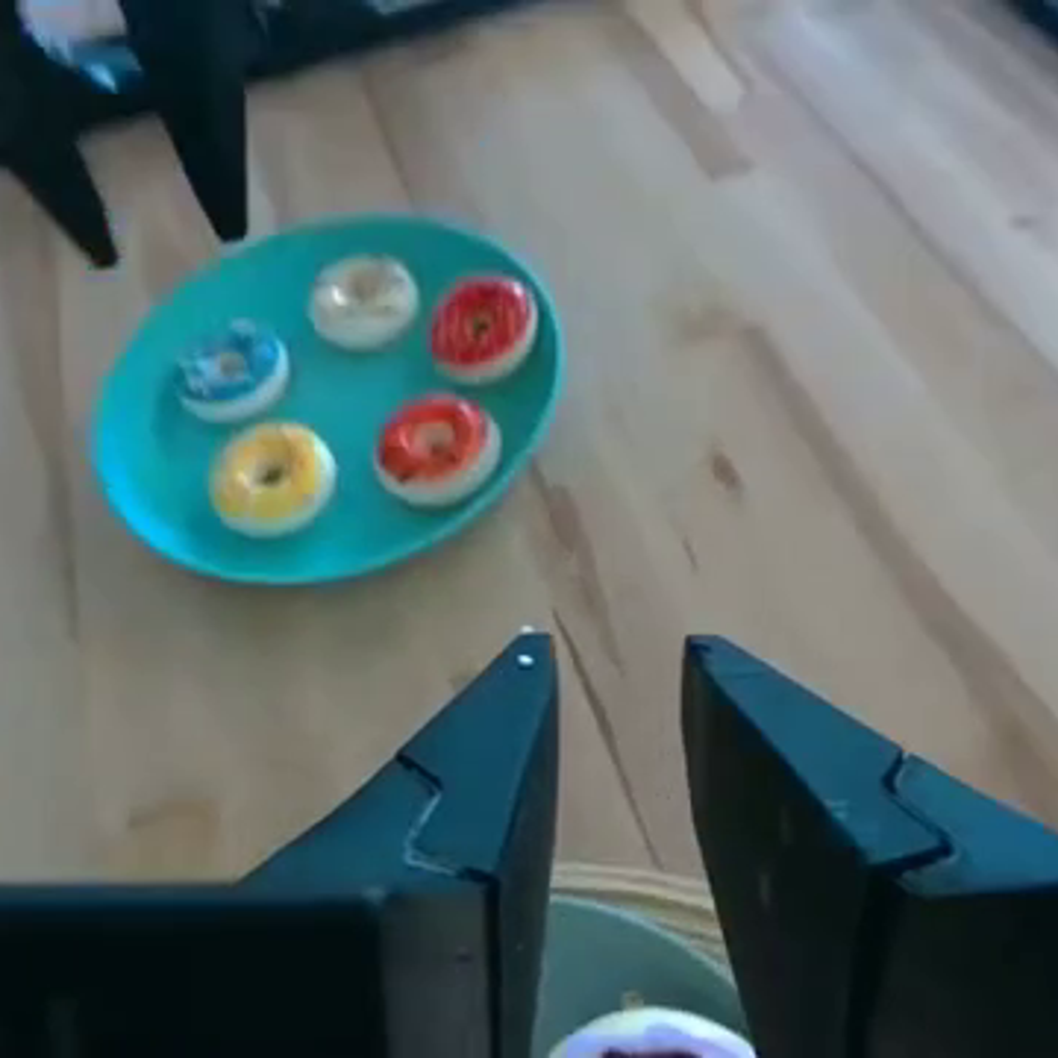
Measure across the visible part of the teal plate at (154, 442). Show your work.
Real size: about 19.6 cm
Edge pixels: (102, 476), (556, 325)
Size in pixels = sqrt((556 - 102)^2 + (476 - 325)^2) = 478 px
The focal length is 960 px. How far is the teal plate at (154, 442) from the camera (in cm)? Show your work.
Depth = focal length * real size / size in pixels = 960 * 19.6 / 478 = 39.4 cm
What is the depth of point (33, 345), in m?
0.465
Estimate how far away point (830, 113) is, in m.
0.500
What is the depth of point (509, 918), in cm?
6.3
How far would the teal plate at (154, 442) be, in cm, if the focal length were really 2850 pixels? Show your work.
Depth = focal length * real size / size in pixels = 2850 * 19.6 / 478 = 116.9 cm
